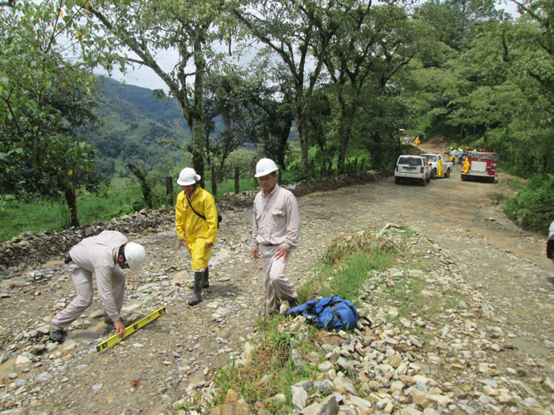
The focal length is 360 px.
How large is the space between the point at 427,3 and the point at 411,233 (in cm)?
1579

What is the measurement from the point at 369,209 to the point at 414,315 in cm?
922

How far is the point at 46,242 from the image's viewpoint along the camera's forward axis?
25.8 ft

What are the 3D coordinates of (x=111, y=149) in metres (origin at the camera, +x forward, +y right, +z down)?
(60.25, -27.42, -9.60)

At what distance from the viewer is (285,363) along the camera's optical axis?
3.71 metres

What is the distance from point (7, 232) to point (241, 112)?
633 inches

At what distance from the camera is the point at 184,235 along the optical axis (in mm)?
5816

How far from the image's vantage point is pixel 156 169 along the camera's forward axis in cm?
3369

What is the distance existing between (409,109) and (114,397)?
70.6 feet

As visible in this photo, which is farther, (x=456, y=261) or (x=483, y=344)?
(x=456, y=261)

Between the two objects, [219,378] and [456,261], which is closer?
[219,378]

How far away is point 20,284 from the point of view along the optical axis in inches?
252

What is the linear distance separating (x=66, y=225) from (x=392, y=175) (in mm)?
21682

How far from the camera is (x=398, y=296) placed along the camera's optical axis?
17.3ft

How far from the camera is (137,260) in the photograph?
427 cm

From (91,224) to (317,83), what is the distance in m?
13.9

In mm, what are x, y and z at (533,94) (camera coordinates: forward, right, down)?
(10719, 7593, -3346)

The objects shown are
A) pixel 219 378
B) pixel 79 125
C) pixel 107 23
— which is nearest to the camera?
pixel 219 378

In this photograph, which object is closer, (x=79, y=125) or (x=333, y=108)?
(x=79, y=125)

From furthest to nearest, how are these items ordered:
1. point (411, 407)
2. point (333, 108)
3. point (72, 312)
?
point (333, 108)
point (72, 312)
point (411, 407)

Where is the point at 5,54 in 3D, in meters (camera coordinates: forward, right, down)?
(5.82, -4.36, -2.46)

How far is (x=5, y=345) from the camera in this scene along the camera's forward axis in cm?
456

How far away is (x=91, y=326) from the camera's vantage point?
16.6 ft
